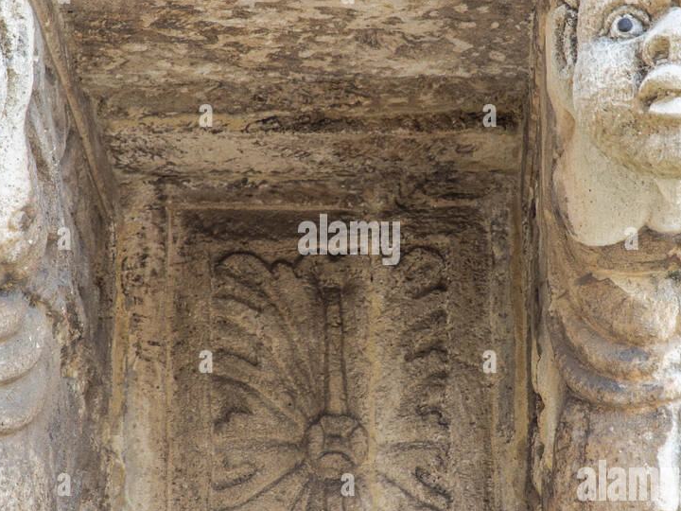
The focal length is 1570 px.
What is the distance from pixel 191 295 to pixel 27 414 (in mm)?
526

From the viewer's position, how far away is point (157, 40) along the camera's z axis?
2.37m

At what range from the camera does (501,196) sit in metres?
2.63

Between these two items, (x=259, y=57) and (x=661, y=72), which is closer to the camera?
(x=661, y=72)

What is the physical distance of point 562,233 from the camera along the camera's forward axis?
2.11m

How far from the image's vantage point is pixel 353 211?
2.65m

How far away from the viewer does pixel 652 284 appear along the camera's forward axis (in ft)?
6.75

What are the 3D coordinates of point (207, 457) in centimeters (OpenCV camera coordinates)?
(-22, 33, 256)

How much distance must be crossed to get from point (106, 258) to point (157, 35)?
1.36ft

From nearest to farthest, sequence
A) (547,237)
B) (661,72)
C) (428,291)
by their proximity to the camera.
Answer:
(661,72) → (547,237) → (428,291)

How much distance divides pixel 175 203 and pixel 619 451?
0.95 meters

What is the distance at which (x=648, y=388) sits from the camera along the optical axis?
2.05 metres

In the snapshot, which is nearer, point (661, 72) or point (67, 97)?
point (661, 72)

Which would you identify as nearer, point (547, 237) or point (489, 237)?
point (547, 237)

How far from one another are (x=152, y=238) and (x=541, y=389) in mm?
734

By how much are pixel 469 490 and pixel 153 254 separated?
0.65m

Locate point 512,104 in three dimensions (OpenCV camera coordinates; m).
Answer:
(0.27, -0.24, 2.49)

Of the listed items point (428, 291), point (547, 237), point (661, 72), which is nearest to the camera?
point (661, 72)

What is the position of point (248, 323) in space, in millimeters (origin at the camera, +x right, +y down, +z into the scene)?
(-153, 112, 2599)

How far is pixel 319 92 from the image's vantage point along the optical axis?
2466 mm

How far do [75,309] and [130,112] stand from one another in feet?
1.16

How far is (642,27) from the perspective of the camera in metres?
1.93

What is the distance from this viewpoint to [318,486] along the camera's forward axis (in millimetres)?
2529
